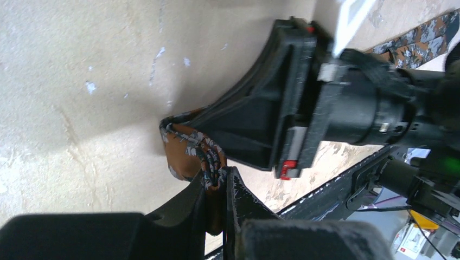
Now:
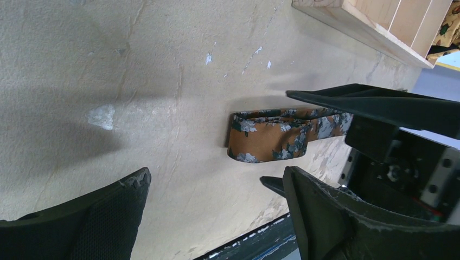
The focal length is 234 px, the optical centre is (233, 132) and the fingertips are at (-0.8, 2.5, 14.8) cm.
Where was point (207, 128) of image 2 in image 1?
[132, 154]
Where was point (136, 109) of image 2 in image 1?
[25, 165]
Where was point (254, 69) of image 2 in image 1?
[165, 75]
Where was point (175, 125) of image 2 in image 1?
[86, 164]
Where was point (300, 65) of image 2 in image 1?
[239, 44]
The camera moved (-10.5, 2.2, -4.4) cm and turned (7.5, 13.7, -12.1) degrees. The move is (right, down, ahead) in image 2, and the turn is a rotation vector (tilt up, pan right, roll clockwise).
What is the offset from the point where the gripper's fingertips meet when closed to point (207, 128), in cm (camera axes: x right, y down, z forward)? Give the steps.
In image 1: (132, 154)
Lens distortion: small
Without the rotation = (132, 154) rotated by (-7.5, -13.7, 12.1) degrees = (48, 159)
Disparity in x = 48 - 207 = -159 px
Pixels from centre = 48 - 233 = -185 px
Depth = (focal length · move right - pixels from centre · move ahead) / disparity = (234 · (-10.5) - (-185) · (-4.4)) / (-159) = (-2457 - 814) / (-159) = -3271 / (-159) = 20.6 cm
Right of the camera = (x - centre x) · depth / focal length = (207 - 233) · 20.6 / 234 = -2.3 cm
Down from the camera = (y - centre y) · depth / focal length = (128 - 132) · 20.6 / 234 = -0.4 cm
From the fingertips = (right, down, depth) - fingertips = (-2.3, -0.4, 20.6) - (-0.8, 2.5, 14.8) = (-1.5, -2.9, 5.8) cm
Would the fingertips close on that exact spot? no
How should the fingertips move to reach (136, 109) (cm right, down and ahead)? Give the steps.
In image 1: (25, 165)
Lens distortion: small
Without the rotation = (25, 165) rotated by (-7.5, -13.7, 12.1) degrees = (-118, 145)
Disparity in x = -118 - 136 = -254 px
Pixels from centre = -118 - 233 = -351 px
Depth = (focal length · move right - pixels from centre · move ahead) / disparity = (234 · (-10.5) - (-351) · (-4.4)) / (-254) = (-2457 - 1544.4) / (-254) = -4001.4 / (-254) = 15.8 cm
Right of the camera = (x - centre x) · depth / focal length = (136 - 233) · 15.8 / 234 = -6.5 cm
Down from the camera = (y - centre y) · depth / focal length = (109 - 132) · 15.8 / 234 = -1.6 cm
From the fingertips = (right, down, depth) - fingertips = (-6.5, -1.6, 15.8) - (-0.8, 2.5, 14.8) = (-5.7, -4.1, 1.0) cm
Would the fingertips close on that exact spot? no
